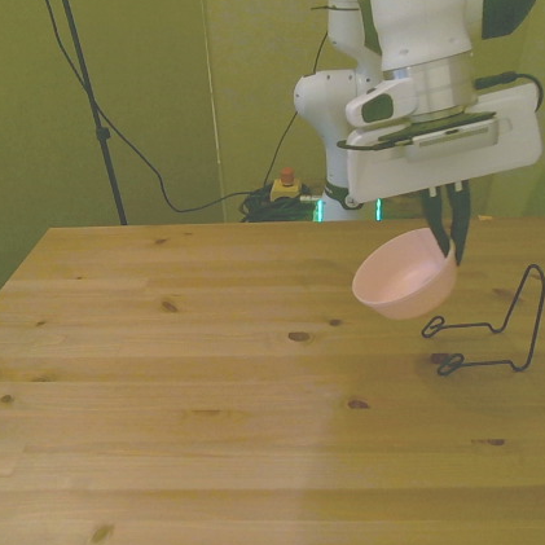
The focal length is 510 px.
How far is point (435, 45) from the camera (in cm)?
46.3
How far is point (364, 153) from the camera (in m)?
0.523
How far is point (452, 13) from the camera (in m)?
0.458
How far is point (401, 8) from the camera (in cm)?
45.6
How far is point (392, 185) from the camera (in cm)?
53.4
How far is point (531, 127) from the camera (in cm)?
50.4
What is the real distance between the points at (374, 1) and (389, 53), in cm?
4.7
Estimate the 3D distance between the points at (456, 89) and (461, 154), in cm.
7.0
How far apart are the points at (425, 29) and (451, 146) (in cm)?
11.7
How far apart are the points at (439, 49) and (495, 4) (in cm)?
10.9
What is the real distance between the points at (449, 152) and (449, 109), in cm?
5.1
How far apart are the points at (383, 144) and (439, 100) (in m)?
0.068
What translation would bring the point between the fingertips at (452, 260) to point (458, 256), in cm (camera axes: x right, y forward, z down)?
0.2, -1.4, -0.4
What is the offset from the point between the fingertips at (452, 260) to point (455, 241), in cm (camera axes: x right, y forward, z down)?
-0.4, -2.0, -2.1
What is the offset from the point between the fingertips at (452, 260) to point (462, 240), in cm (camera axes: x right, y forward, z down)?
0.4, -2.1, -2.3
